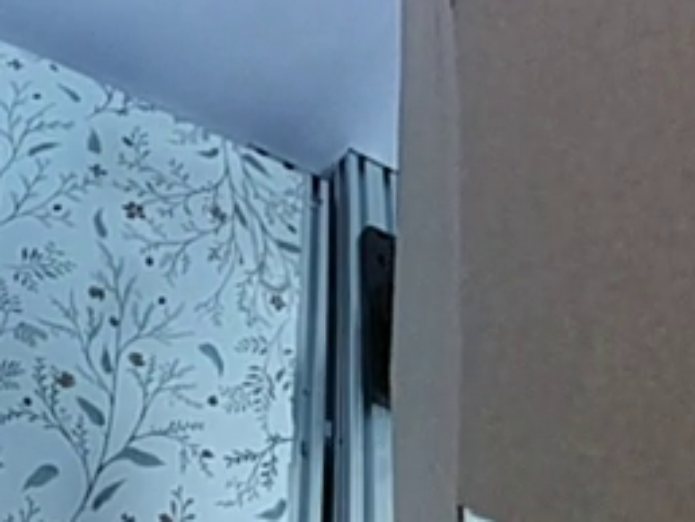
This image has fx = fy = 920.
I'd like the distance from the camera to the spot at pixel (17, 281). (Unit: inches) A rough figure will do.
23 in.

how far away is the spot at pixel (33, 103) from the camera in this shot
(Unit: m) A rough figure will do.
0.71 m.

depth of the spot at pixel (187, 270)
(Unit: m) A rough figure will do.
0.67 m.

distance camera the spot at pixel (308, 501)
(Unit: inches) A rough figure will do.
23 in.

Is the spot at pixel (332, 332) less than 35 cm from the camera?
Nope.

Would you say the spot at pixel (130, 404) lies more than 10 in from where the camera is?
Yep.

